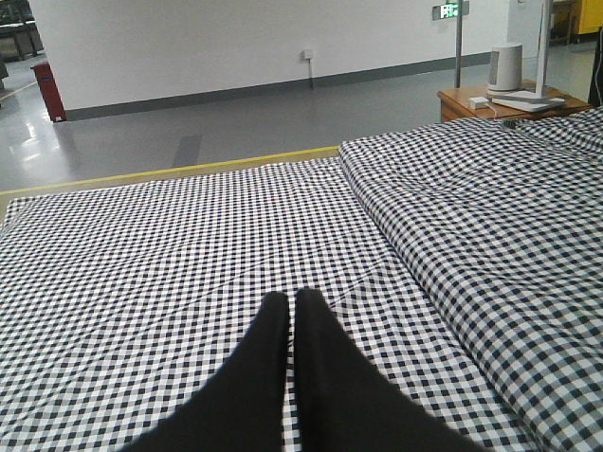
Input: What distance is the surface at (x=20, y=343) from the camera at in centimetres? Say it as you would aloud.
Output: Eighty-four centimetres
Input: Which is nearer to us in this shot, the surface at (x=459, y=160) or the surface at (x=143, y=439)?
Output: The surface at (x=143, y=439)
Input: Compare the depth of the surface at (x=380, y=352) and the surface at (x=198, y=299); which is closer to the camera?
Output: The surface at (x=380, y=352)
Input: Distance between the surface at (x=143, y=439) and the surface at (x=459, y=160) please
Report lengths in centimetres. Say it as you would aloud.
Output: One hundred twenty centimetres
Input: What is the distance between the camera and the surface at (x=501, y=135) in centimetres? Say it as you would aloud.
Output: One hundred twenty-four centimetres
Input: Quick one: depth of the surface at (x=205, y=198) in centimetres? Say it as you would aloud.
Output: One hundred thirty-four centimetres
